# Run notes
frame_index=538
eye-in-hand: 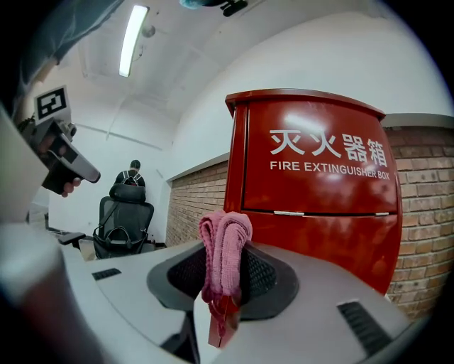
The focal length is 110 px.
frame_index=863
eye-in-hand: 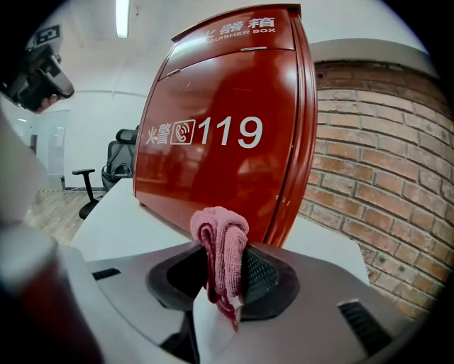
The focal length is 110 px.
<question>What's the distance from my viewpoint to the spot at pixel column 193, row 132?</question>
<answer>~0.13 m</answer>
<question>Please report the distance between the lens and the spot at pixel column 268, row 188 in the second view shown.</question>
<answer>~0.10 m</answer>
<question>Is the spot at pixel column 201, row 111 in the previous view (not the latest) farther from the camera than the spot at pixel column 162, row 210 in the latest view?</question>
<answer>Yes</answer>
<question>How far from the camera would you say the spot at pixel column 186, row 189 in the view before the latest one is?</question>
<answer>~1.55 m</answer>
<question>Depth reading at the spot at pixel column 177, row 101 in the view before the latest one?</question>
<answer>~1.92 m</answer>
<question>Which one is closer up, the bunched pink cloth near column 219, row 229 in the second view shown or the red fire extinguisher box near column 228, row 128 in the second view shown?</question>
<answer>The bunched pink cloth</answer>
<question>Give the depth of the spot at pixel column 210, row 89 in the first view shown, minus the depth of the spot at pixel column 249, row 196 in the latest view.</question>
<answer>1.30 m</answer>
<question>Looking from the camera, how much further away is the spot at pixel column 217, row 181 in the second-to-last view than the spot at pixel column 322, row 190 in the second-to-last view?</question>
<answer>~0.89 m</answer>
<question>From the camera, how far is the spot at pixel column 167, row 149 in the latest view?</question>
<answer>~0.15 m</answer>
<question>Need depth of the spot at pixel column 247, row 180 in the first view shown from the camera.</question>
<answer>~0.14 m</answer>
